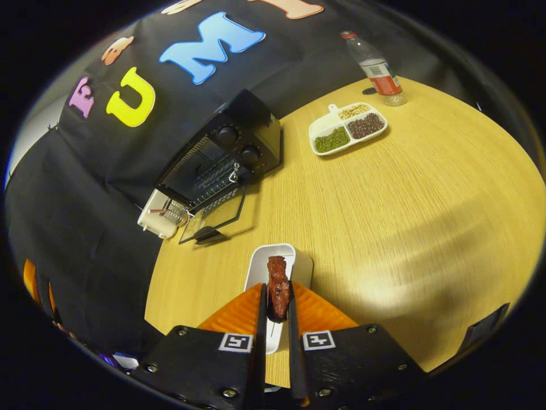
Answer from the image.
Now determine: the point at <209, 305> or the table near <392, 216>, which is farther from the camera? the point at <209, 305>
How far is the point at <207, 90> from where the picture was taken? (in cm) 50.7 centimetres
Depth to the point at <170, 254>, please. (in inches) 22.8 inches
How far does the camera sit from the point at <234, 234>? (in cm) 35.5 centimetres
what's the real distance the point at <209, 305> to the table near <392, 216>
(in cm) 34.3 centimetres
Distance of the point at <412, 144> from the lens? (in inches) 7.5 inches
